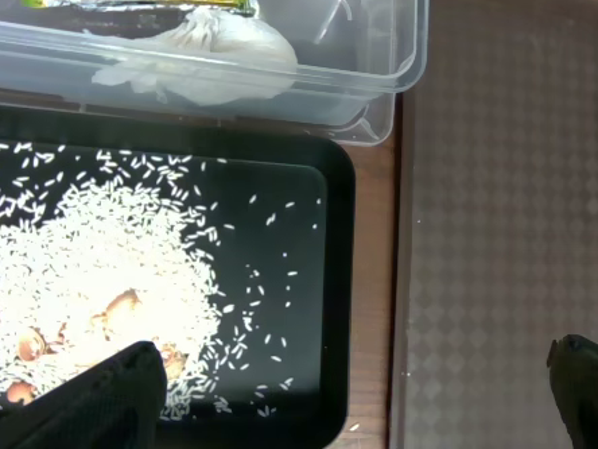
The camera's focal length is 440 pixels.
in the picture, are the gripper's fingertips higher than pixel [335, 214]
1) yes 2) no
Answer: 2) no
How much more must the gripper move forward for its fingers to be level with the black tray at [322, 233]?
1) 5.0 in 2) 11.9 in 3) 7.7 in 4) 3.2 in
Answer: 3) 7.7 in
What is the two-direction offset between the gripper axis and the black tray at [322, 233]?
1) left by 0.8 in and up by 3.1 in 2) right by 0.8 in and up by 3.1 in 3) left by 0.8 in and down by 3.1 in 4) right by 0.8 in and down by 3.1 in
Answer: 3) left by 0.8 in and down by 3.1 in
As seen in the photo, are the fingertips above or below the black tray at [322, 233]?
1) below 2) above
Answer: 1) below
